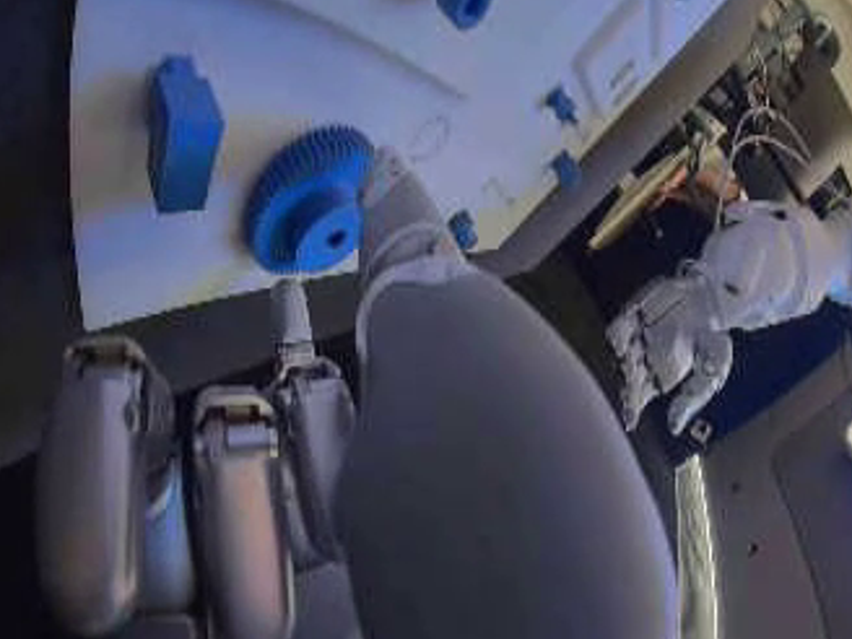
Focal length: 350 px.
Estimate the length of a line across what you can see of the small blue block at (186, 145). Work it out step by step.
Physical size ≈ 3.2 cm
Opposite edges: (182, 57), (189, 211)
Size in pixels = √((189 - 182)² + (211 - 57)²) = 154 px
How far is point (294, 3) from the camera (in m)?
0.065
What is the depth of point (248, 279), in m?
0.155
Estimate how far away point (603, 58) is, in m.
0.164
